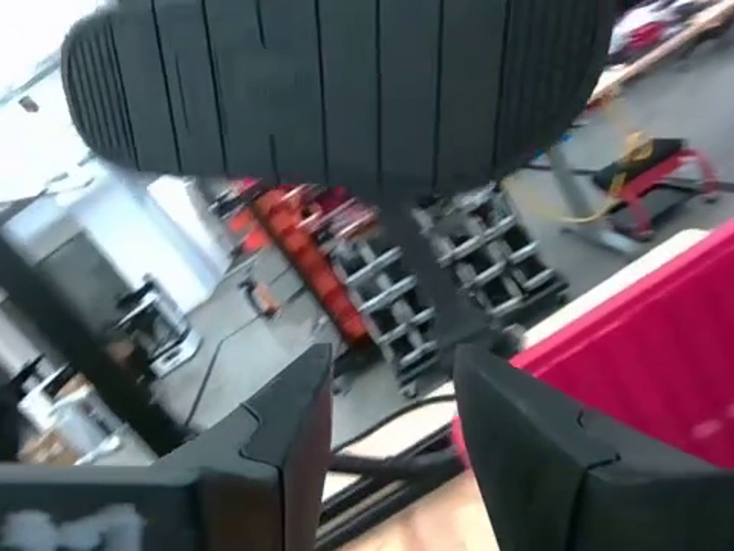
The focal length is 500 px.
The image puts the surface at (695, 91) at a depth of 3.4 metres.
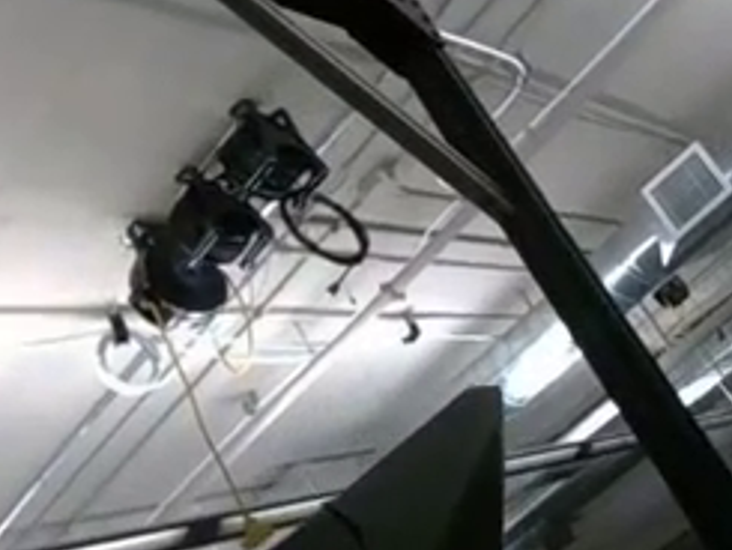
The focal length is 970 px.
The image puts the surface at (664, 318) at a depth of 5.0 metres.
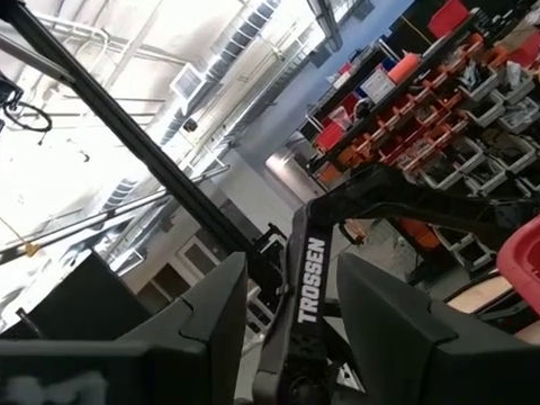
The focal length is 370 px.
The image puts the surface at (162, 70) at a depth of 3.8 metres.
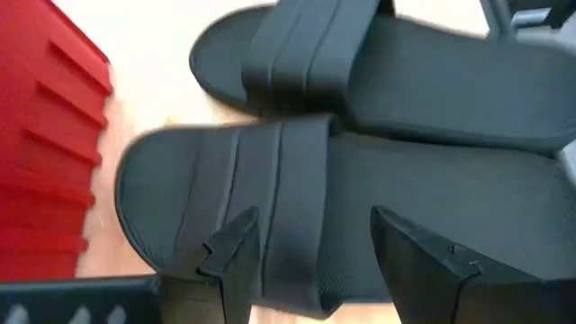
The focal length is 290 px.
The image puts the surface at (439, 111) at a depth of 0.2 metres.
